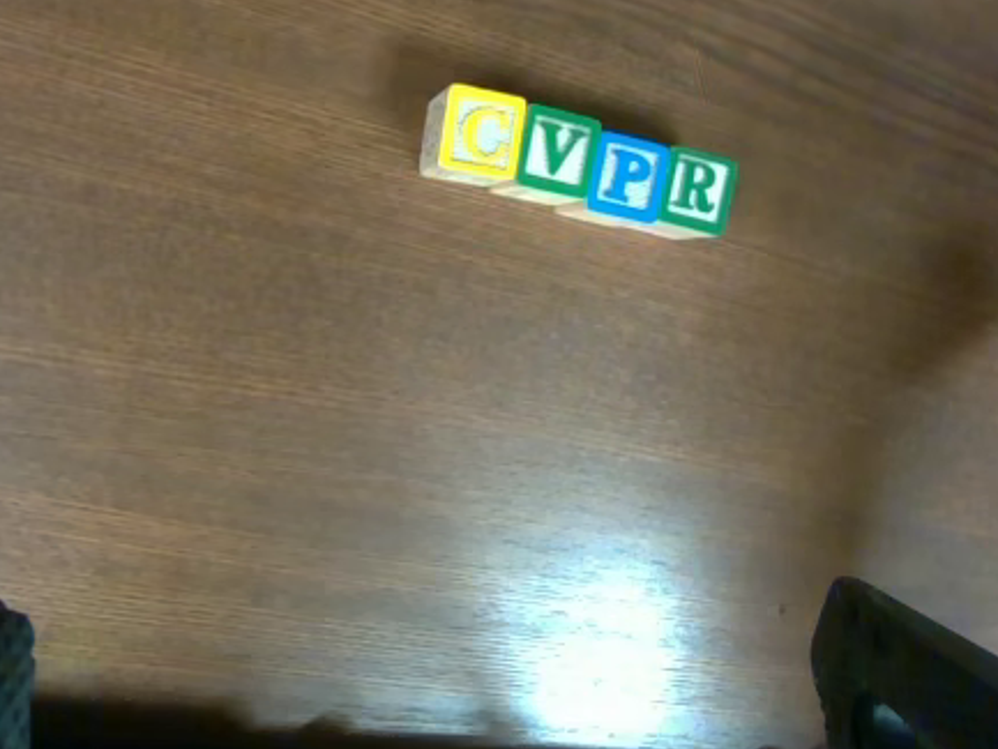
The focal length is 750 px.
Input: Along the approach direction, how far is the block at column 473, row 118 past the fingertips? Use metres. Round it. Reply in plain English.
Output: Depth-wise, along the approach, the block at column 473, row 118 lies in front of the fingers by 0.21 m.
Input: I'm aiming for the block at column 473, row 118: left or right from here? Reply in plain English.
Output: Horizontally, the block at column 473, row 118 is offset from the gripper to the right.
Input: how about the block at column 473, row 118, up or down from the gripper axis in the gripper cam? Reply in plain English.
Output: Seen from the hand camera, aiming at the block at column 473, row 118 calls for a shift up.
